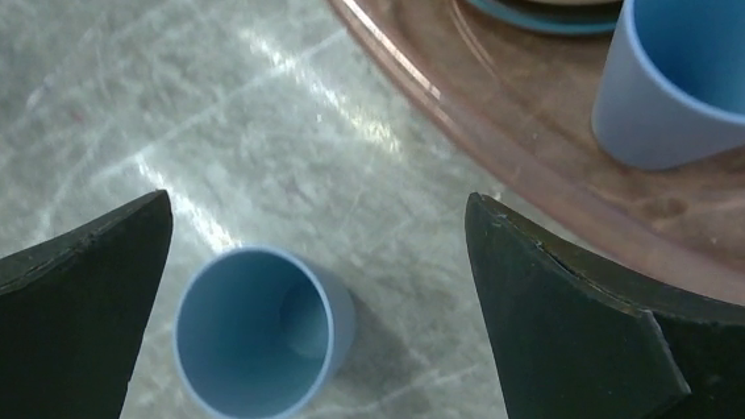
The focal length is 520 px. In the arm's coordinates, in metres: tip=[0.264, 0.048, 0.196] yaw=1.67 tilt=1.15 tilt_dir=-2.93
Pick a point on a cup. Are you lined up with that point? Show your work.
Cup: pixel (266, 319)
Going straight down, the gripper lands at: (398, 248)
Gap right in the image ≈ -0.080 m
Gap up in the image ≈ -0.043 m
Image right, in the arm's axes = (cos(yaw), sin(yaw)) = (cos(1.67), sin(1.67)) = (-0.099, 0.995)
Image up, in the arm's axes = (-sin(yaw), cos(yaw)) = (-0.995, -0.099)
Move = gap right × image right + gap up × image up = -0.080 × (-0.099, 0.995) + (-0.043) × (-0.995, -0.099) = (0.051, -0.075) m
New position = tip + move = (0.264, 0.048) + (0.051, -0.075) = (0.315, -0.027) m
Length of the move = √(0.051² + (-0.075)²) = 0.091 m
Lined up (within 0.02 m)? 0.091 ≥ 0.02, so no
